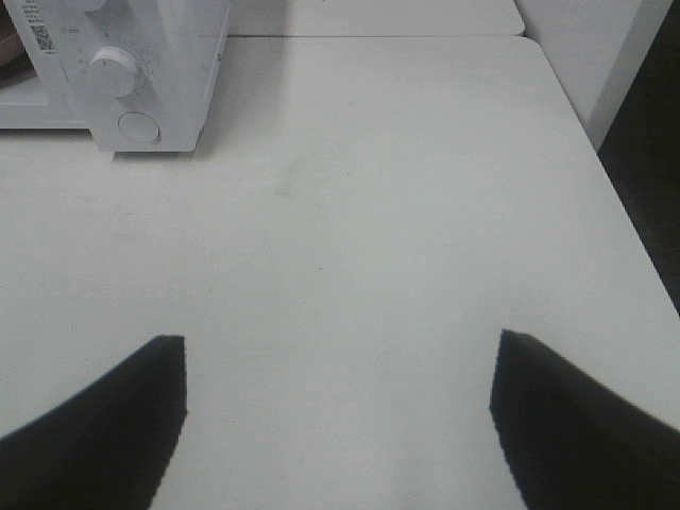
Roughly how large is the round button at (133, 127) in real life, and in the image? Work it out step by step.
Real span ≈ 3.6 cm
Edges: (119, 127), (158, 127)
Span in the image = 158 - 119 = 39 px
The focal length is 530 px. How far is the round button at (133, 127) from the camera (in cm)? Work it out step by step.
Depth = focal length · real span / span in the image = 530 · 3.6 / 39 = 48.9 cm
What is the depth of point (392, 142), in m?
0.552
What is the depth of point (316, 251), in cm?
45.6
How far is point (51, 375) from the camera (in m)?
0.384
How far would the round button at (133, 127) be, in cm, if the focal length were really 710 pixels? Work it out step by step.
Depth = focal length · real span / span in the image = 710 · 3.6 / 39 = 65.5 cm
